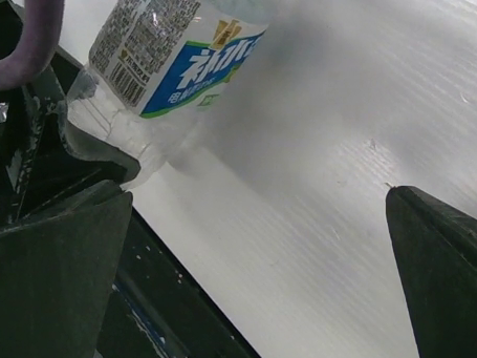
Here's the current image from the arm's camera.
Q1. What left-right shift would put the TCP in line with the bottle in m? Just the number. Positive means right.
A1. -0.029

Q2. What is the depth value of the bottle in m? Just the number.
A2. 0.206

